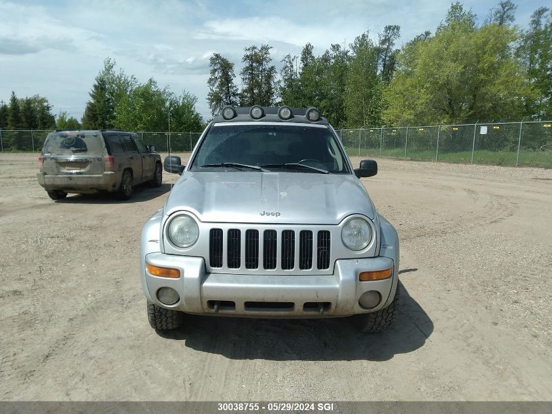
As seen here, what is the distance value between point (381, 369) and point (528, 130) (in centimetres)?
2250

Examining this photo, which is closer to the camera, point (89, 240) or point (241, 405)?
point (241, 405)

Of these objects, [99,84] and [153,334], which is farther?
[99,84]

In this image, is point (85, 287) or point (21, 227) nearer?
point (85, 287)

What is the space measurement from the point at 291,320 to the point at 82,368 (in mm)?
1814

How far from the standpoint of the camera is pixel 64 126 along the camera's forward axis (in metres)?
61.4

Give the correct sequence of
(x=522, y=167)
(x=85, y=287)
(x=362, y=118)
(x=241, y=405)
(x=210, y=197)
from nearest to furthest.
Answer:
1. (x=241, y=405)
2. (x=210, y=197)
3. (x=85, y=287)
4. (x=522, y=167)
5. (x=362, y=118)

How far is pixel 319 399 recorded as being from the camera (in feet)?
9.16

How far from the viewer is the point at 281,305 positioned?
3.05m

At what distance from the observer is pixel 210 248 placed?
306 cm

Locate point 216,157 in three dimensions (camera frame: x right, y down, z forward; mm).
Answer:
(-622, -515, 4442)

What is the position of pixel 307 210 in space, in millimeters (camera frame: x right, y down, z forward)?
(236, 29, 3146)

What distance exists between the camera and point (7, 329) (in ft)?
12.3

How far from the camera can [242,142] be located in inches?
181

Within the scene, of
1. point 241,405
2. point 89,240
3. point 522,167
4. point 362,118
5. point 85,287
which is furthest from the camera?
point 362,118

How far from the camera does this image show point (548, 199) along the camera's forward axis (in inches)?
449

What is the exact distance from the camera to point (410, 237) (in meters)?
7.30

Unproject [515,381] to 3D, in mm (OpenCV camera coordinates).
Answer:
(1710, 1246, 3016)

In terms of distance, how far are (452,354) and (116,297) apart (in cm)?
332

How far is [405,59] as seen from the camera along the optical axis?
1417 inches

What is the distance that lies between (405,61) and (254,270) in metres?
37.2

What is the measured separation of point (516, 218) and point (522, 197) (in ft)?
10.7

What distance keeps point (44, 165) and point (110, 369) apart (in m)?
8.64
